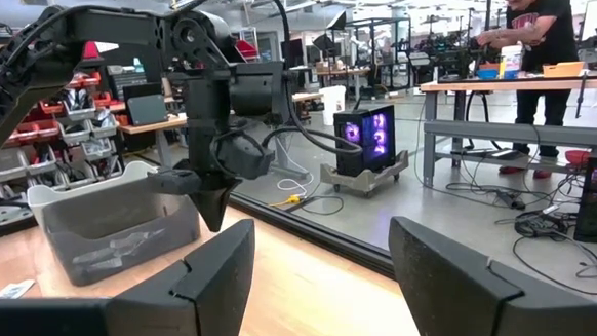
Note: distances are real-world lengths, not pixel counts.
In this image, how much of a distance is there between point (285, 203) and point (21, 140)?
1.899m

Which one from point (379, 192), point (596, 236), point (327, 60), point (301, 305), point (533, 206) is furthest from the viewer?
point (327, 60)

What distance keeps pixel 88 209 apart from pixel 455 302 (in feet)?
1.875

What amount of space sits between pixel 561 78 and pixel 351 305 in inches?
64.04

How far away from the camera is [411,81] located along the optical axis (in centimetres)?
458.7

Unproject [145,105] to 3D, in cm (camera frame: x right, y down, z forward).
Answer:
(-124.3, -50.7, 266.0)

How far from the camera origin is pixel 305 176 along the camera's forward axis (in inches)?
122.91

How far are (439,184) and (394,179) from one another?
35.4cm

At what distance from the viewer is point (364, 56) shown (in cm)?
467.4

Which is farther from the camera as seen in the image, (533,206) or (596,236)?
(533,206)

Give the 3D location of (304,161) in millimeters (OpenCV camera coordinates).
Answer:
(57, -63, 3512)

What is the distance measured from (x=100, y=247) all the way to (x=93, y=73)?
259.0 centimetres

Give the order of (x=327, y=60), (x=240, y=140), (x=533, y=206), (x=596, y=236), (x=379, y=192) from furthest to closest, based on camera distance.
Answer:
(x=327, y=60)
(x=379, y=192)
(x=533, y=206)
(x=596, y=236)
(x=240, y=140)

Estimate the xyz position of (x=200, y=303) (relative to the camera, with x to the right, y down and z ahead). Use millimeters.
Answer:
(-18, 24, 59)

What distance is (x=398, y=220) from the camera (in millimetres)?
102

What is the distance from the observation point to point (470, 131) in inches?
76.84

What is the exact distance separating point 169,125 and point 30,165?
987 millimetres

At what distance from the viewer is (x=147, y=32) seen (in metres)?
0.383

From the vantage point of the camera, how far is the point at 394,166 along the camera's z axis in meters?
2.766

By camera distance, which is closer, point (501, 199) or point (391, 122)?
point (501, 199)

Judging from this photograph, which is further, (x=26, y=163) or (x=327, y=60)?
(x=327, y=60)

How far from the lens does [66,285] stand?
42.2cm

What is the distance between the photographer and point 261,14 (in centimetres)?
454.0
